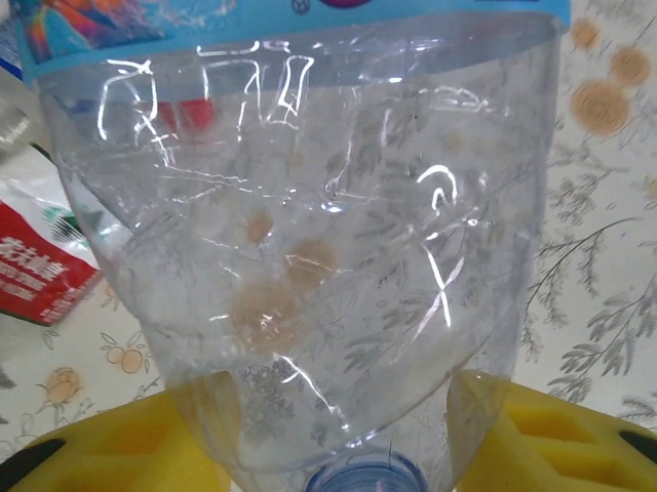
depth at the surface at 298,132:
25.5 centimetres
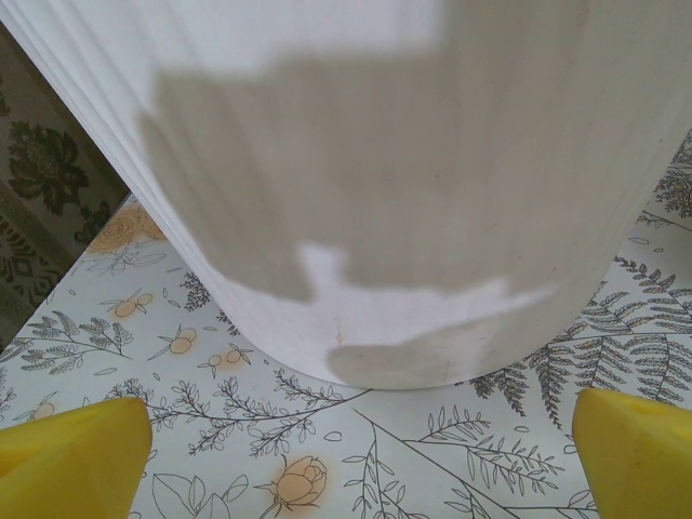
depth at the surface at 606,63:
7.1 centimetres
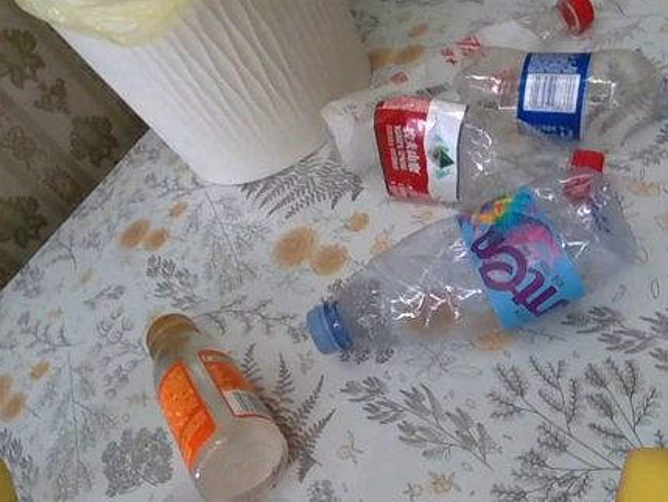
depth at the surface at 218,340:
47.7 centimetres
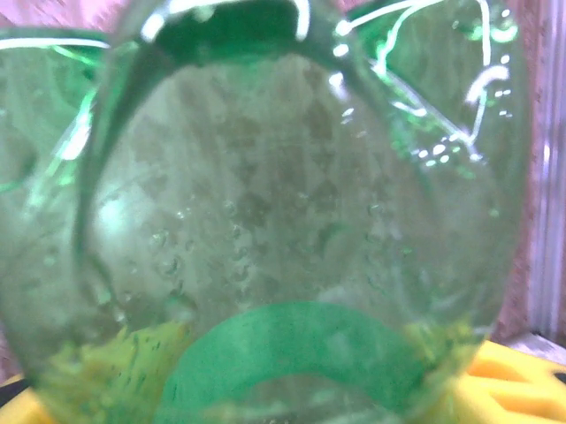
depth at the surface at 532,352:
78.0 centimetres
